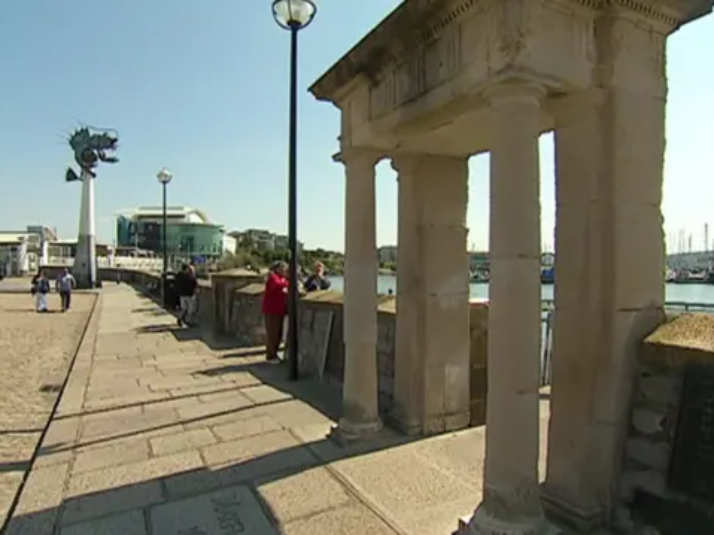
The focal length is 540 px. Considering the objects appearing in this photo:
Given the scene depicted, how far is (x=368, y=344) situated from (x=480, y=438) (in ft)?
4.45

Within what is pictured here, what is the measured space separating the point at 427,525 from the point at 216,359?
285 inches

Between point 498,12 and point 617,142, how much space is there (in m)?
1.08

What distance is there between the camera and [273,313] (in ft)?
31.3

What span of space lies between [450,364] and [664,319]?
2.23 m

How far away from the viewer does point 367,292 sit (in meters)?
5.14

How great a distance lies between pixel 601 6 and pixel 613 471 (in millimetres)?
2848

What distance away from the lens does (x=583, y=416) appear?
3455 mm

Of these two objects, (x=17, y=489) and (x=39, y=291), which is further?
(x=39, y=291)

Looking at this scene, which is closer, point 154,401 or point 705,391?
point 705,391

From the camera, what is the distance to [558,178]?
3.60 m

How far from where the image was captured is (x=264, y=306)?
376 inches

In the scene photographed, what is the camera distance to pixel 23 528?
3664 millimetres

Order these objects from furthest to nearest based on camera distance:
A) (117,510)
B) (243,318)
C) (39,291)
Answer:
(39,291) > (243,318) > (117,510)

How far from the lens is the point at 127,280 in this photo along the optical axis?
4846cm

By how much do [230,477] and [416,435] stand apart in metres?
1.80

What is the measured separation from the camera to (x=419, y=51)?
4071mm

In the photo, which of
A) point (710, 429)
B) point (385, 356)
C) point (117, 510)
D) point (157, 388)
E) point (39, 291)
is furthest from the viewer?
point (39, 291)

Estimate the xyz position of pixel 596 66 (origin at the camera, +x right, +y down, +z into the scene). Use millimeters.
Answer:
(1471, -1232, 3314)

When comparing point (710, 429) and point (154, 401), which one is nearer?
point (710, 429)

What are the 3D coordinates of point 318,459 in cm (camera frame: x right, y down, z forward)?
(-34, 168, 475)

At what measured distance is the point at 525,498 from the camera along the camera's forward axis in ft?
10.3

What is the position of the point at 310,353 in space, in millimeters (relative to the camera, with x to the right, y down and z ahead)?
(-722, 1355, 8497)
